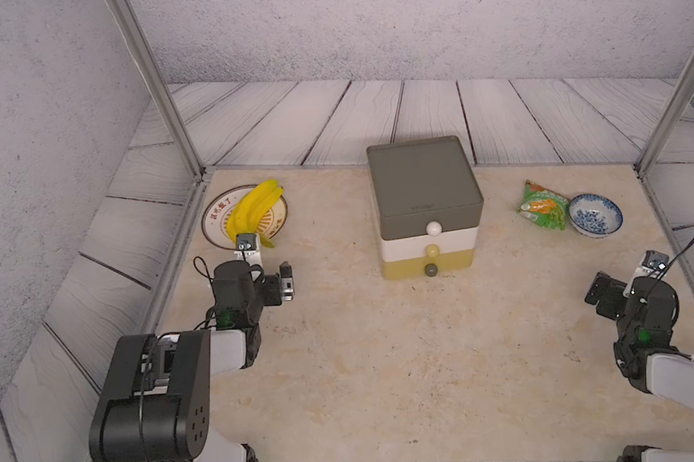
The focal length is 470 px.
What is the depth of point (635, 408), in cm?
85.0
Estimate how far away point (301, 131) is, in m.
1.19
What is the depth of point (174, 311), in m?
0.98
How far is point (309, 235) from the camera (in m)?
1.10
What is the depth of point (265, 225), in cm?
111.5
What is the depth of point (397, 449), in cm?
80.5
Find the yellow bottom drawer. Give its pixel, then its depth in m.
(432, 266), 0.998 m
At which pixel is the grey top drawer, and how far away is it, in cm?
(423, 187), 91.1 cm
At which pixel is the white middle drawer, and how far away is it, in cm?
(452, 241), 94.5 cm
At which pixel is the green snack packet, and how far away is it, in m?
(544, 207), 1.083 m
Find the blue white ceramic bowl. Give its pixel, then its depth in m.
(589, 214), 1.117 m
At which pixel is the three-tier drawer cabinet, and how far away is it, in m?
(427, 194), 0.896 m
